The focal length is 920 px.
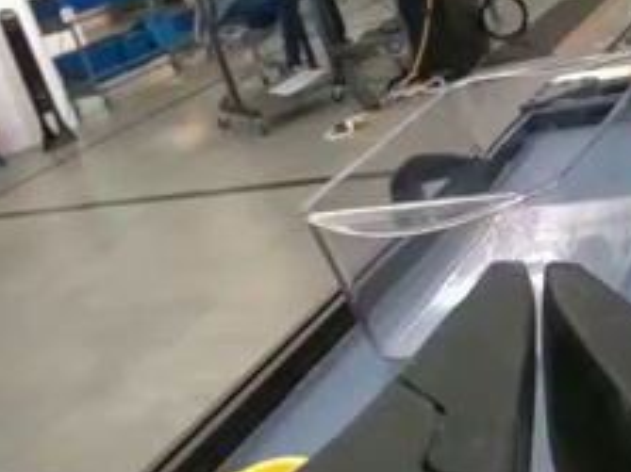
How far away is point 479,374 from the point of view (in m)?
0.075

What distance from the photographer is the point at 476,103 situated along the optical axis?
2.469 ft

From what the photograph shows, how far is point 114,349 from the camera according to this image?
9.827ft

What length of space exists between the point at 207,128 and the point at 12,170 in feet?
4.613

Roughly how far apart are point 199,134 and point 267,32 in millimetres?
724

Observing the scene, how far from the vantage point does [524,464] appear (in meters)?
0.062

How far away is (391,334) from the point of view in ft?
1.688

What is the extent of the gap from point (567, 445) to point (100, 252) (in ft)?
13.076

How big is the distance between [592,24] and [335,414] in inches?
172.00

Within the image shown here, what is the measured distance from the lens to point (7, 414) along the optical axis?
2.826 meters

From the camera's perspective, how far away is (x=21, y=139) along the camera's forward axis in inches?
238.35

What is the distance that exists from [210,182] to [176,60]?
2224mm

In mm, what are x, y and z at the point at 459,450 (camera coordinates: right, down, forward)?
(10, 15, 63)

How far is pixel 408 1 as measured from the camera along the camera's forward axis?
15.760ft

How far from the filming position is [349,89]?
4.907 metres

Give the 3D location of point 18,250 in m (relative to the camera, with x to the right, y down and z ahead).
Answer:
(-1.305, 0.050, 4.363)

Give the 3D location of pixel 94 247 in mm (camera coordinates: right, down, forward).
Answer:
(-904, 36, 4042)
